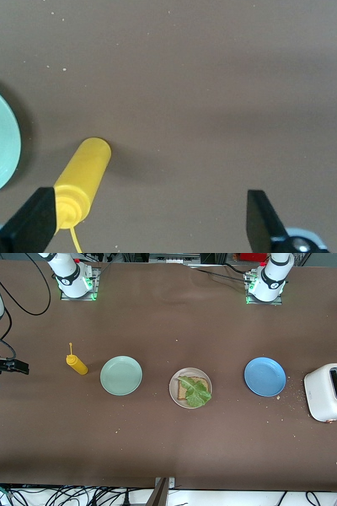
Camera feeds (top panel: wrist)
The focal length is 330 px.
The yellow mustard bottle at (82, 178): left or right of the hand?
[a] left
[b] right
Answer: a
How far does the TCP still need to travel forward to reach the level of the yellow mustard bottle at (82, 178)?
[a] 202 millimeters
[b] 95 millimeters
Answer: a
